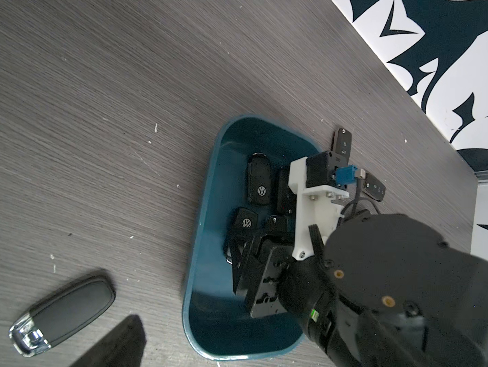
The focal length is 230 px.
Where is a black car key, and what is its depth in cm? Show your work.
Location: (65, 312)
Endpoints: (52, 295), (74, 333)
Span in pixels = √((74 − 52)² + (333 − 295)²) = 44 px
True span ≈ 3.9 cm
Depth = focal length × true span ÷ span in pixels = 230 × 3.9 ÷ 44 = 20.4 cm
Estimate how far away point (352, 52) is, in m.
0.459
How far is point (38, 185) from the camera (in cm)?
21.8
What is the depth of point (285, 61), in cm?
37.1
